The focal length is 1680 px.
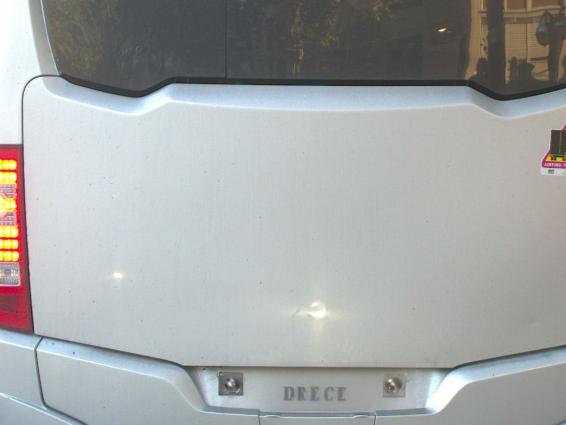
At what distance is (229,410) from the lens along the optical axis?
6074 mm

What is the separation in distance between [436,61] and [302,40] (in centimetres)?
50

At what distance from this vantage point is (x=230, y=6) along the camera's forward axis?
238 inches

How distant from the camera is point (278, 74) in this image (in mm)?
6066

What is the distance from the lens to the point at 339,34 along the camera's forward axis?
6008mm

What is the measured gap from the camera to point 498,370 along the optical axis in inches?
240

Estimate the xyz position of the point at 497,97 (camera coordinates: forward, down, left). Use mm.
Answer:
(6100, -413, -777)

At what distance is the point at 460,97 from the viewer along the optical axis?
6.14m

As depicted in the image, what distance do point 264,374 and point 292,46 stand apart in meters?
1.18

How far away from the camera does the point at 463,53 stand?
19.8 feet

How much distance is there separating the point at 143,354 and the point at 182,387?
186 millimetres

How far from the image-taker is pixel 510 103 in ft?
19.9

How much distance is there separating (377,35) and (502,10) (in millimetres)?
465

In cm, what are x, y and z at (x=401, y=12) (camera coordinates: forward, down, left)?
(605, -71, -43)

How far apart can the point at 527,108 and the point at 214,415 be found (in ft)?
5.16

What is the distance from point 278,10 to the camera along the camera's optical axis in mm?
6051

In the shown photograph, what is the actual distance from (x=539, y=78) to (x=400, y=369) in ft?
3.81

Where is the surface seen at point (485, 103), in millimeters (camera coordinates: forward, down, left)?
(6087, -391, -732)
